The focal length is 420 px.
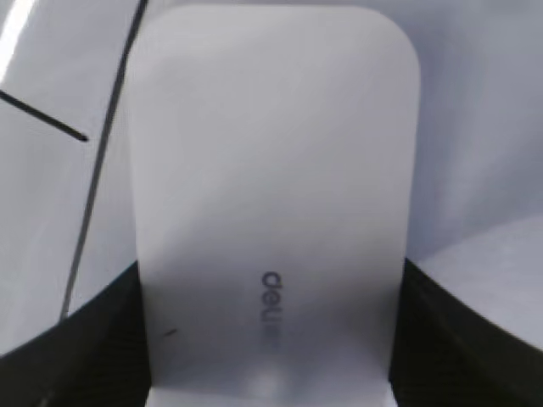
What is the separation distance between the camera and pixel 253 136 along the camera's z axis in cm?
8.6

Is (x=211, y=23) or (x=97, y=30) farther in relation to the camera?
(x=97, y=30)

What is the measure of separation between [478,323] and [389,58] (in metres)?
0.054

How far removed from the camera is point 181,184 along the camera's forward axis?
89 millimetres

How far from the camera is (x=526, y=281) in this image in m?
0.157

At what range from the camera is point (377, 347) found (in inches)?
3.98

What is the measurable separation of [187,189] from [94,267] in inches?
3.64

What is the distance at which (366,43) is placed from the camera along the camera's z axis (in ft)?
0.269

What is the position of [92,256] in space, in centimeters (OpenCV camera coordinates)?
(-6.9, 2.6, 15.9)

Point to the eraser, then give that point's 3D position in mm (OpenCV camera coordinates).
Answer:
[271,195], at (0, 2, 90)

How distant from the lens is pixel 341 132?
0.283 feet

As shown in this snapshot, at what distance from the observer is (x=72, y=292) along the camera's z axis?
0.544 feet

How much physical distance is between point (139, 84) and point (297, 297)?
0.189 ft

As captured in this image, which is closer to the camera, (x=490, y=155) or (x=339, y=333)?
(x=339, y=333)

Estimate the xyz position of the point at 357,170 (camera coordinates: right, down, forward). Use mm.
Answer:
(18, -4, 89)

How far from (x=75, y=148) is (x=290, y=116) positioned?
0.092m

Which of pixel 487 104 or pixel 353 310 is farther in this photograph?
pixel 487 104

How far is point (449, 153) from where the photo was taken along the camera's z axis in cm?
14.1
